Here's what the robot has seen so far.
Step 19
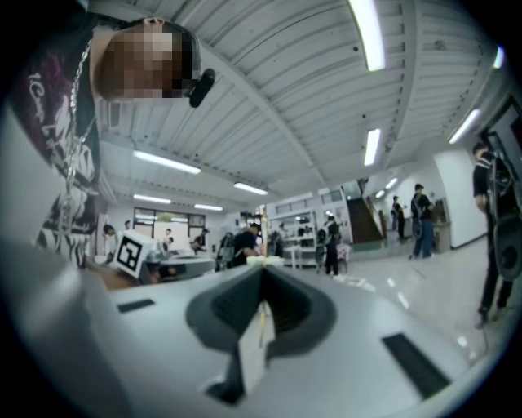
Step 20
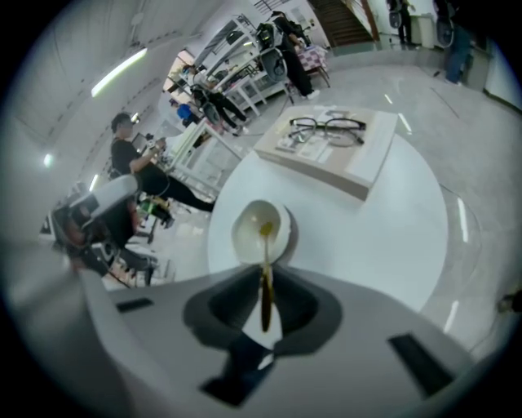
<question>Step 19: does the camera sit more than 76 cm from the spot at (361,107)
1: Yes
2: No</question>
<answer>1</answer>
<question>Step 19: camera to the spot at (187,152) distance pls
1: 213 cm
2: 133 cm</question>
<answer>1</answer>
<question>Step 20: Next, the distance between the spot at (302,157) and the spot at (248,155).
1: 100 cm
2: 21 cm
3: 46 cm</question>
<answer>2</answer>
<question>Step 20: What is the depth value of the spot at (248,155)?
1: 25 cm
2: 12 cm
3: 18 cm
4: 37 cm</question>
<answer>4</answer>
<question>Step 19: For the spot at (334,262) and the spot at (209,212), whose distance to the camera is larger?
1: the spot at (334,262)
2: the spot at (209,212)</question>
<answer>2</answer>
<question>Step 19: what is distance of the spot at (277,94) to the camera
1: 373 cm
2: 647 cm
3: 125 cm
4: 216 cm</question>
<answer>3</answer>
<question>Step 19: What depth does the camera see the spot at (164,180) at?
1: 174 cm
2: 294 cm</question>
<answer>2</answer>
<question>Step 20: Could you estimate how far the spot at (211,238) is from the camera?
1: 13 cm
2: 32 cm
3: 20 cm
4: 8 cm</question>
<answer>2</answer>
